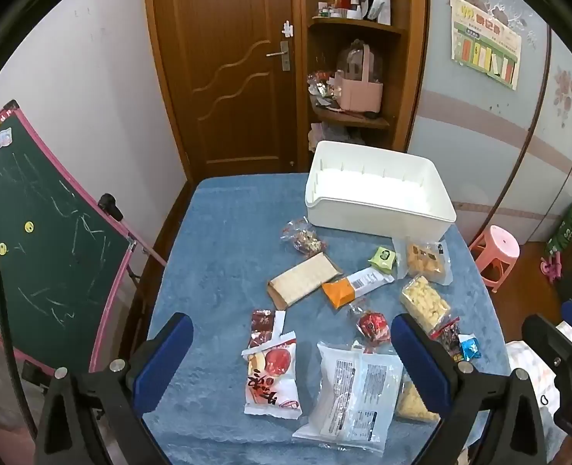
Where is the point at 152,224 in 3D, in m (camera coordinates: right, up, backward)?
(-0.801, 0.056, -1.259)

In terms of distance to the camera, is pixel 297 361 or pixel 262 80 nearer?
pixel 297 361

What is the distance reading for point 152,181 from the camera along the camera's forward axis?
124.7 cm

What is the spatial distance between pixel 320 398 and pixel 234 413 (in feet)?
0.41

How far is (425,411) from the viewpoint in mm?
212

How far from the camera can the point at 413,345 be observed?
0.08 m

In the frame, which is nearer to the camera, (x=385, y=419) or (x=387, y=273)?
(x=385, y=419)

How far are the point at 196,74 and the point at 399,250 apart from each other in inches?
57.56

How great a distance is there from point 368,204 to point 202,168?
1.54 m

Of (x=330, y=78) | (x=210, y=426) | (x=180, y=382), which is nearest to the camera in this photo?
(x=210, y=426)

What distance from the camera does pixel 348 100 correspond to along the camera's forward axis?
85.4cm

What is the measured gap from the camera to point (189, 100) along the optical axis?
127.1cm

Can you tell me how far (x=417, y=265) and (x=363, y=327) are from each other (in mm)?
158

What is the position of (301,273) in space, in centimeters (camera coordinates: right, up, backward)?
(2.6, -7.1, -40.3)

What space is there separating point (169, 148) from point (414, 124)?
1.44 m

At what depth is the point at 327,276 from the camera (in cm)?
40.0

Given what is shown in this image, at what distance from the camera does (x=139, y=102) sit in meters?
0.98

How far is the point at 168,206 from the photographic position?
4.783ft

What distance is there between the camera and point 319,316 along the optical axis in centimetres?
35.9

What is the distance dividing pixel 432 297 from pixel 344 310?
6.21 inches

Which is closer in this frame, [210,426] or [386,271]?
[210,426]

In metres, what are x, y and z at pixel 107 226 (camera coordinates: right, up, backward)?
(-0.553, 0.030, -0.580)

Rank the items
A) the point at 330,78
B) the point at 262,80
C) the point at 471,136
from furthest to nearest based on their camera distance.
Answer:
the point at 262,80 → the point at 330,78 → the point at 471,136
